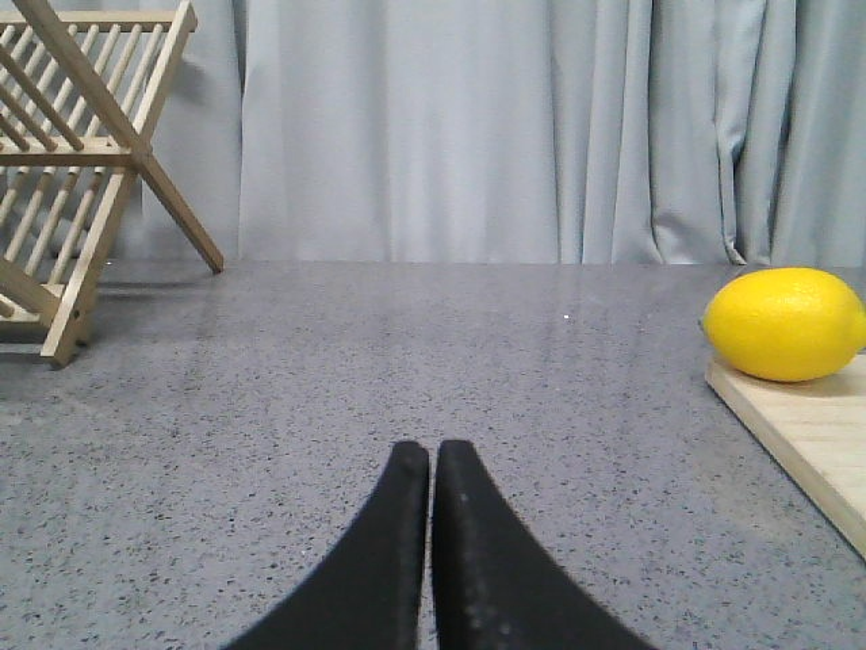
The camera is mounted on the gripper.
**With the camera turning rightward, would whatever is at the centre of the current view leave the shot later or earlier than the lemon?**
earlier

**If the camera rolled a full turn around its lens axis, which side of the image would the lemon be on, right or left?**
right

